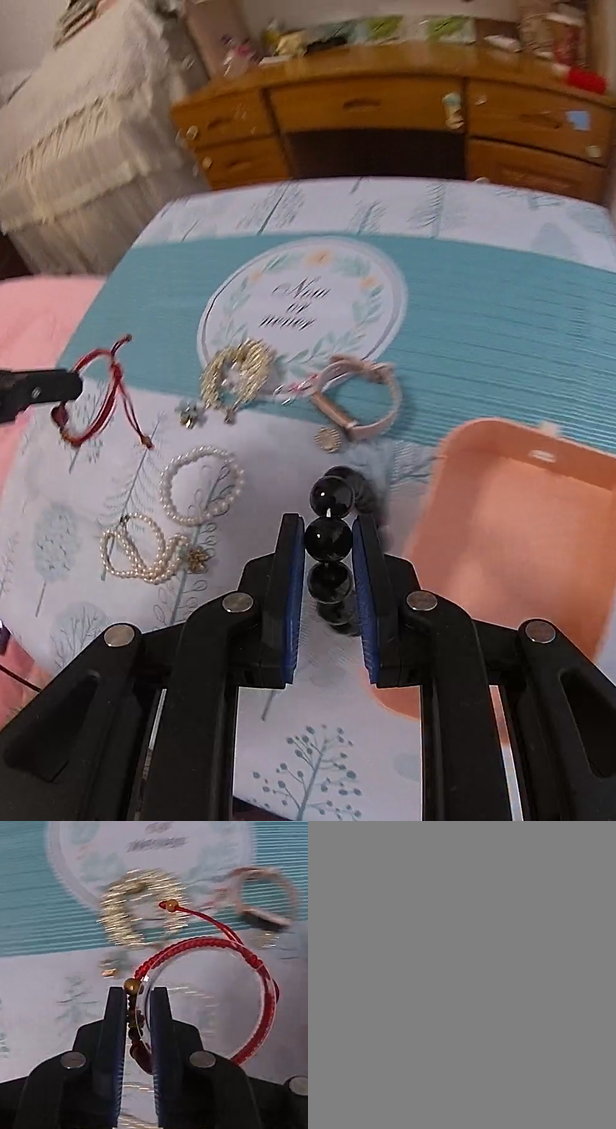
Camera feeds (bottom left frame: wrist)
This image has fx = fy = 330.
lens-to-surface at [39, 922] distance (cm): 26.6
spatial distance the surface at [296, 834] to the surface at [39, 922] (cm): 28.6
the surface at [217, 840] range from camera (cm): 29.8
